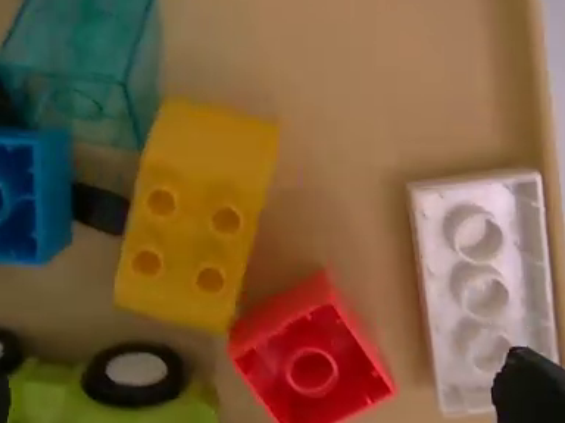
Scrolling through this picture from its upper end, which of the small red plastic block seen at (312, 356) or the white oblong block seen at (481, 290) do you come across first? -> the white oblong block
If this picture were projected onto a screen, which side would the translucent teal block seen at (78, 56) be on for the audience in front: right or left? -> left
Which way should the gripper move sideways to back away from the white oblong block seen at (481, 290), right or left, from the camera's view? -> left
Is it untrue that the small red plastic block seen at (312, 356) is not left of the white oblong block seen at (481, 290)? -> yes
